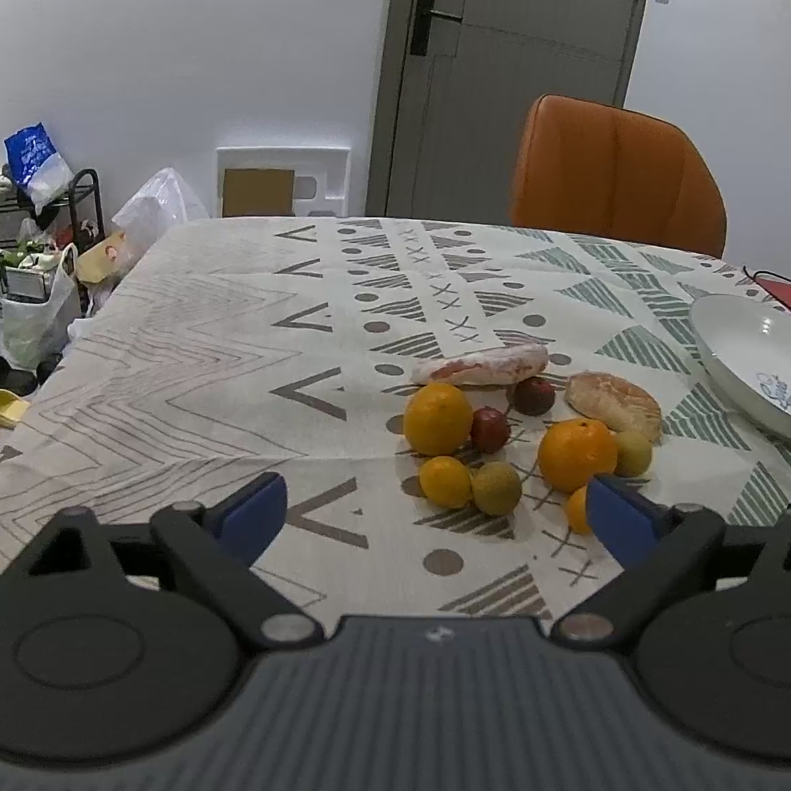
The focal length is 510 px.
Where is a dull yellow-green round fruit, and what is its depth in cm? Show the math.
Pixel: (495, 486)
Opposite edges: (496, 462), (496, 515)
Apparent size = 515 − 462 = 53 px
Actual size ≈ 2.6 cm
Depth = focal length × actual size / apparent size = 510 × 2.6 / 53 = 25.0 cm
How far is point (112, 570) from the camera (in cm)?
6.4
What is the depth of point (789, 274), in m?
0.985
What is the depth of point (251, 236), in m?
0.471
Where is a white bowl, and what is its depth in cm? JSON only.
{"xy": [784, 374], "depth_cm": 39.2}
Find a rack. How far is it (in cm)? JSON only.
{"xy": [84, 186], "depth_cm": 138.6}
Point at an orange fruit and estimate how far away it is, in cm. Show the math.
Pixel: (574, 449)
Opposite edges: (539, 470), (612, 433)
Apparent size = √((612 − 539)² + (470 − 433)²) = 82 px
Actual size ≈ 4.3 cm
Depth = focal length × actual size / apparent size = 510 × 4.3 / 82 = 26.7 cm
